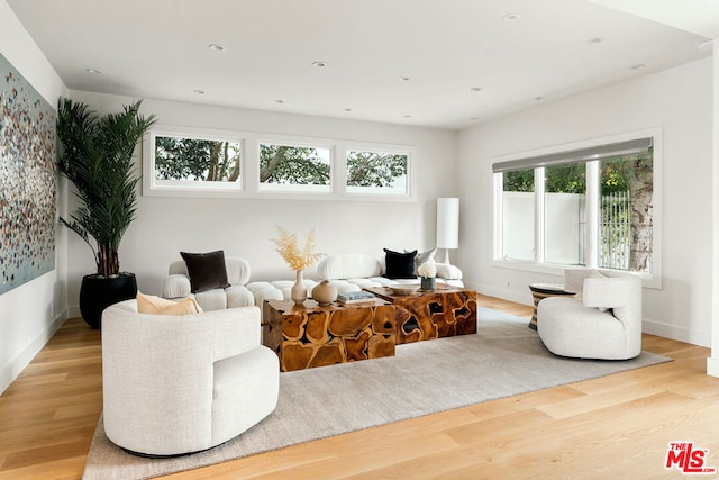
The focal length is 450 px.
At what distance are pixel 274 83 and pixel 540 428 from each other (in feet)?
13.8

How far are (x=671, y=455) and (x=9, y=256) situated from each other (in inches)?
169

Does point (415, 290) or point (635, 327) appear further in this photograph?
point (415, 290)

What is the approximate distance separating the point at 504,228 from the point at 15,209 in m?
5.90

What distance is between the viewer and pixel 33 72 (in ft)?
12.7

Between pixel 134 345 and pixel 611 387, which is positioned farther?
pixel 611 387

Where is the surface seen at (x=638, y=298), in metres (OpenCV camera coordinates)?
(2.33, 0.49, 3.78)

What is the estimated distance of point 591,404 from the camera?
2.88 meters

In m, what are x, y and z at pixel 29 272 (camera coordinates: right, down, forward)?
(-2.72, 0.27, 3.72)

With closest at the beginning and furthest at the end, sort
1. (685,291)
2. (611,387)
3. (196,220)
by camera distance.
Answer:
1. (611,387)
2. (685,291)
3. (196,220)

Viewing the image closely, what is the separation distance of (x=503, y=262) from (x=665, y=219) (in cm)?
240

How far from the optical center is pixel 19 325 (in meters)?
3.54

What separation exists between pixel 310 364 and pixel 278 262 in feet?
9.50

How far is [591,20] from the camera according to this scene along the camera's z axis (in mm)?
3426

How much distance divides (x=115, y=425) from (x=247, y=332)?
76cm

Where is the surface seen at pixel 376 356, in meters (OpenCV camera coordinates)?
(0.15, 1.00, 3.86)

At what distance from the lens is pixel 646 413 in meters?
2.74

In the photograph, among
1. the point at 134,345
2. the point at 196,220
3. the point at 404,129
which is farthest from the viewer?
the point at 404,129

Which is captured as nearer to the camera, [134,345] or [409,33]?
[134,345]

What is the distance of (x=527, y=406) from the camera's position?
2.85m

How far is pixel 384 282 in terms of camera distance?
5.45 m

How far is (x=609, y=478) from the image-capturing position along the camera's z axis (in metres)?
2.04

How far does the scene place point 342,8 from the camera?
3258mm
